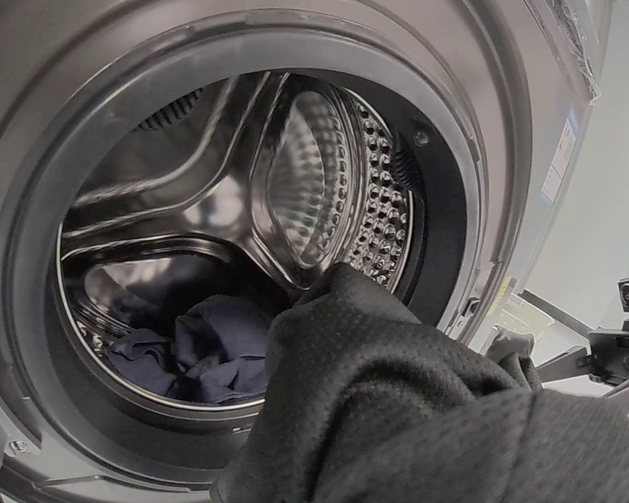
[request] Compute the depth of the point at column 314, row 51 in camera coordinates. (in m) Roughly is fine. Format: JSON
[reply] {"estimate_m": 0.10}
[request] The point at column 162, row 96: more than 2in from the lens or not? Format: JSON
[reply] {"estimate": true}
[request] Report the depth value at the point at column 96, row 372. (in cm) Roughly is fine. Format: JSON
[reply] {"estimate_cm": 17}
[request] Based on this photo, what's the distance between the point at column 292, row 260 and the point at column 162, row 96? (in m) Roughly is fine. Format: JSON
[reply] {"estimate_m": 0.42}
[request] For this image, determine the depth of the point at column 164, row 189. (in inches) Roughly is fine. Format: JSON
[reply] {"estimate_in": 14}
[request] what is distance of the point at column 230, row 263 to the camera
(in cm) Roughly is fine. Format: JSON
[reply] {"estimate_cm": 43}
